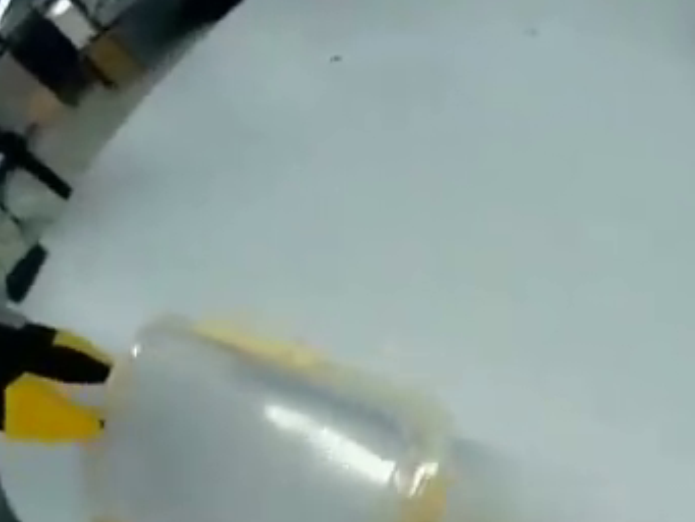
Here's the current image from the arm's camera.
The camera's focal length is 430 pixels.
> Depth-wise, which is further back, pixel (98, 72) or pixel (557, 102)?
pixel (98, 72)
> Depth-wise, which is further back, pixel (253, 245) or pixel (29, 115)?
pixel (29, 115)
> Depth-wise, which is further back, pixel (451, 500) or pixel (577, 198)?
pixel (577, 198)
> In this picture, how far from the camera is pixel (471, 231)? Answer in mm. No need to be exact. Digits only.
250
